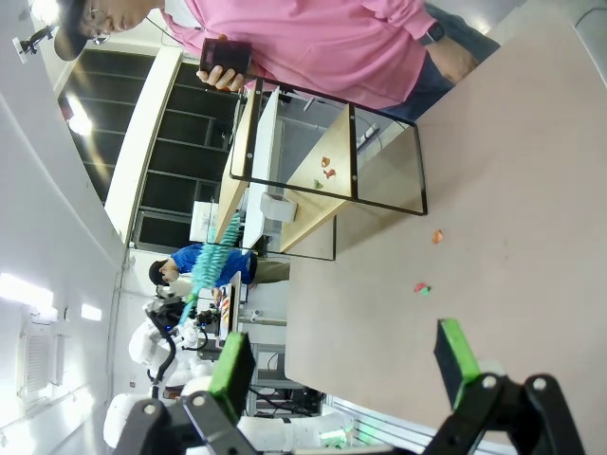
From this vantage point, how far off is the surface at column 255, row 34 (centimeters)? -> 61.7 cm.
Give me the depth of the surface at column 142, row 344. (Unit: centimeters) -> 100.0 cm.
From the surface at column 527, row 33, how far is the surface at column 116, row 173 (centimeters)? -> 542.3 cm.
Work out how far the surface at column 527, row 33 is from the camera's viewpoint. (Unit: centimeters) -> 38.1 cm.
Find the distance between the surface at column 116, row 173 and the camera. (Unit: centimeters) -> 475.1 cm.
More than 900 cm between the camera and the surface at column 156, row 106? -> No.
